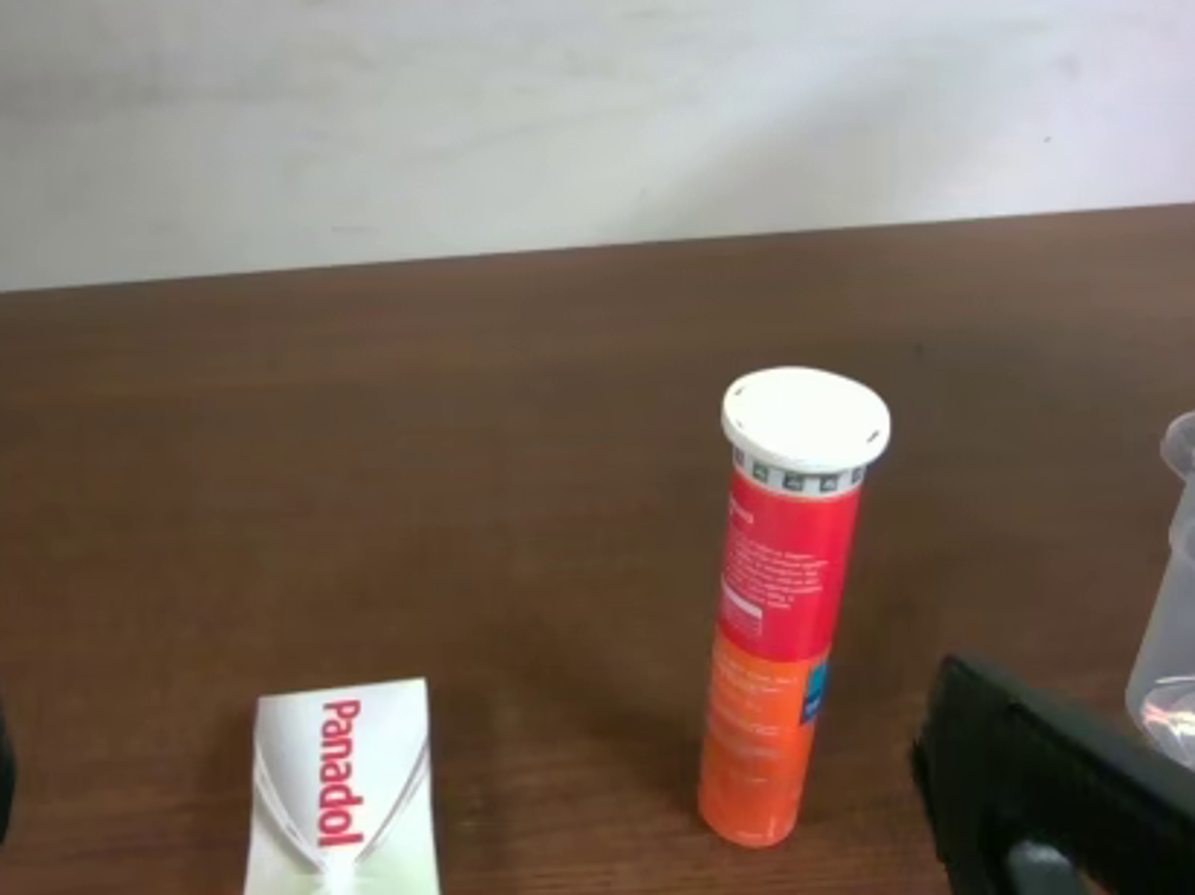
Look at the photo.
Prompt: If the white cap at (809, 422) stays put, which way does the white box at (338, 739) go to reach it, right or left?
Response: Right

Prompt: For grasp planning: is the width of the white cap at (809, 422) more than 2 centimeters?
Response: Yes

